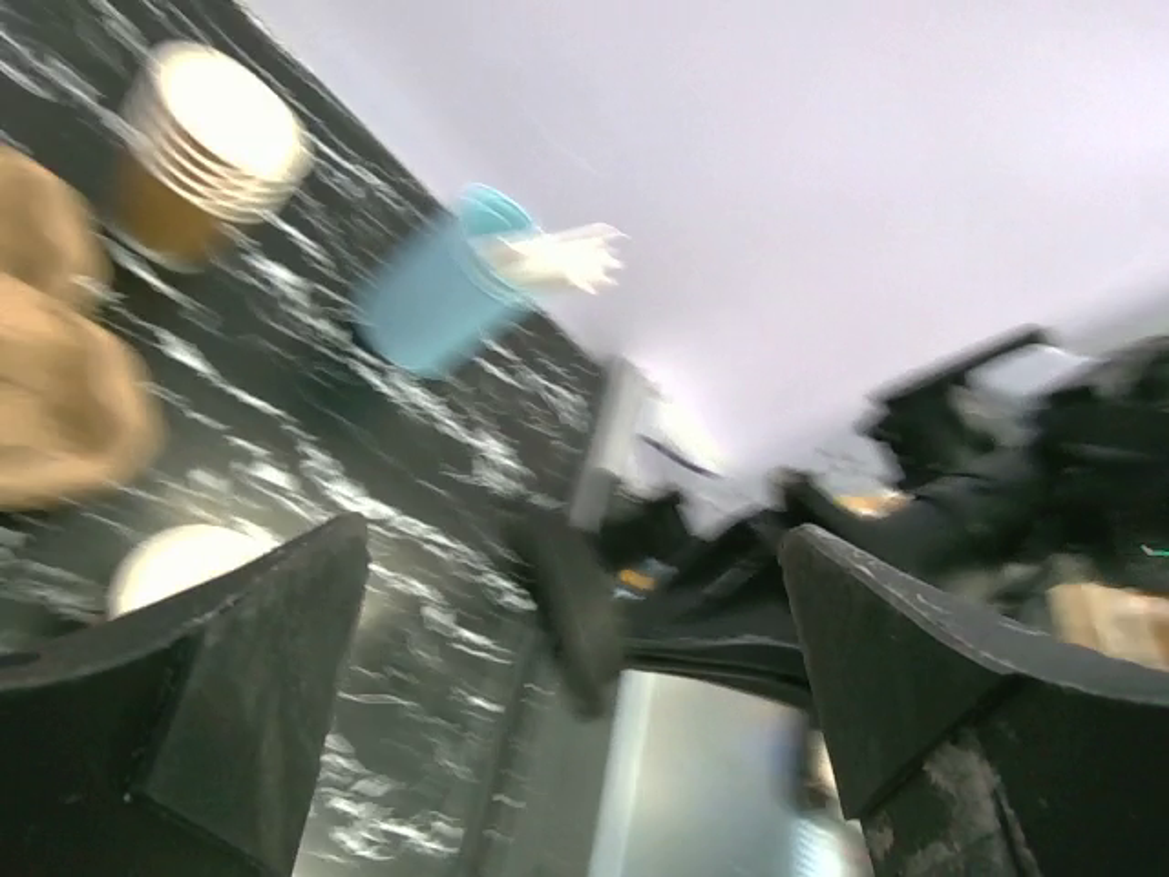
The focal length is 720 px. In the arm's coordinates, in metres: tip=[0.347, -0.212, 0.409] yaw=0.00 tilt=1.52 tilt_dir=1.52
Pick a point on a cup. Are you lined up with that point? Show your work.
Cup: at (212, 159)
Going straight down, the gripper lands at: (52, 789)
Offset right in the image ≈ -0.081 m (measured in the arm's xy plane; from this camera angle, the point appears right of the landing spot)
Offset up in the image ≈ 0.335 m
Image right, in the arm's axes = (cos(yaw), sin(yaw)) = (cos(0.00), sin(0.00)) = (1.000, 0.000)
Image up, in the arm's axes = (-sin(yaw), cos(yaw)) = (0.000, 1.000)
Move = offset right * image right + offset up * image up = -0.081 * (1.000, 0.000) + 0.335 * (0.000, 1.000) = (-0.081, 0.335) m
Goal = tip + move = (0.347, -0.212) + (-0.081, 0.335) = (0.266, 0.123) m
Distance to move = sqrt((-0.081)^2 + 0.335^2) = 0.345 m
Lined up (within 0.02 m)? 0.345 >= 0.02, so no
